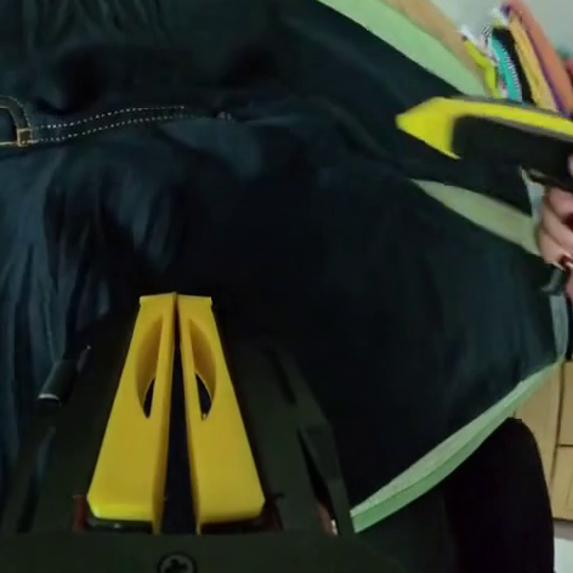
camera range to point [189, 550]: 1.8 inches.
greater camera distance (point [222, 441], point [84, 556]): Point [222, 441].
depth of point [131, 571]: 1.5 inches.
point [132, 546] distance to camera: 1.6 inches.
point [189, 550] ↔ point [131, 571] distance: 0.4 inches.
